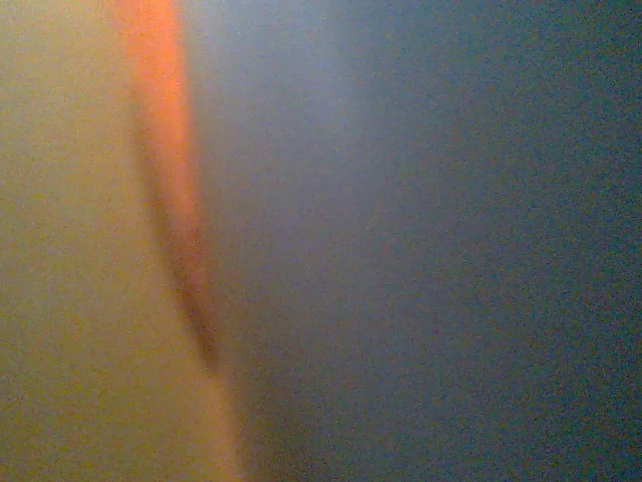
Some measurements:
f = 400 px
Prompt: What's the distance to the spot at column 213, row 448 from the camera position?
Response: 4.8 cm

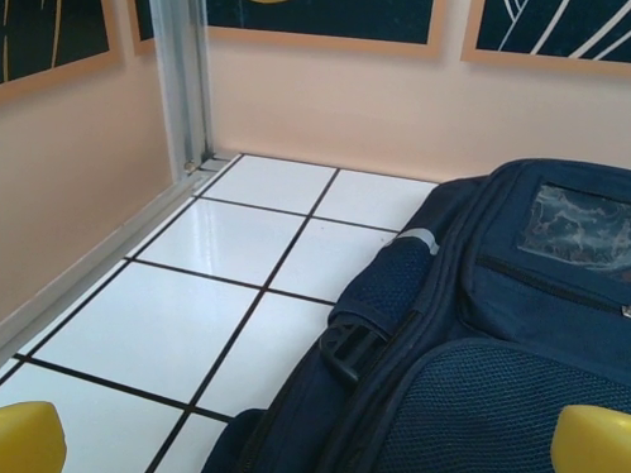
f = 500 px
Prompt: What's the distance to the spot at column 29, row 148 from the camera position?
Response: 33.9 cm

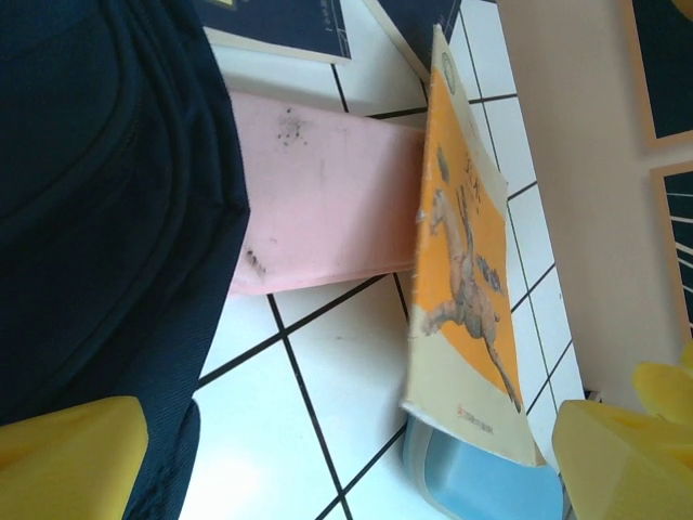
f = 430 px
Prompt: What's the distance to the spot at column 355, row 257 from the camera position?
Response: 22.4 cm

